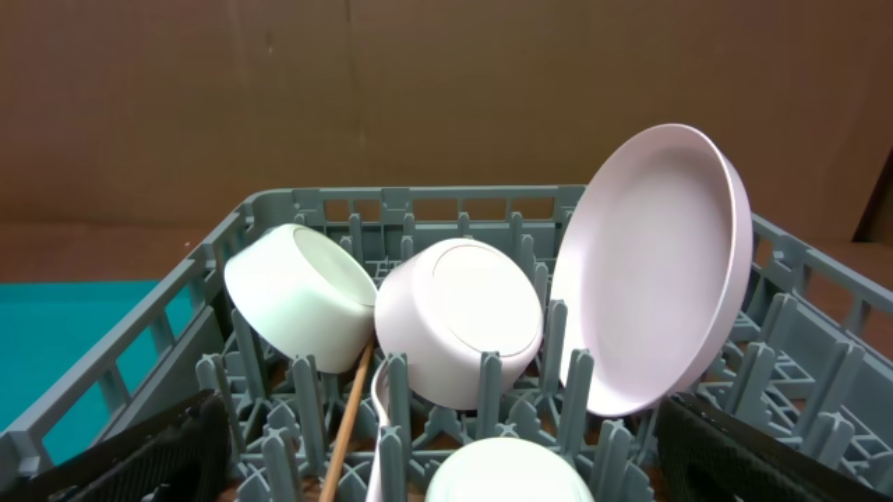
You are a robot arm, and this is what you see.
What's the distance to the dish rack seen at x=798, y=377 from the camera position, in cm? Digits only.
34.1
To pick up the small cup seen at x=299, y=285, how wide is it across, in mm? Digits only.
104
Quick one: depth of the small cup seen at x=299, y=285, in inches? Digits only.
11.2
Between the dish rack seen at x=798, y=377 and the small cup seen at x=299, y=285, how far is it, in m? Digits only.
0.374
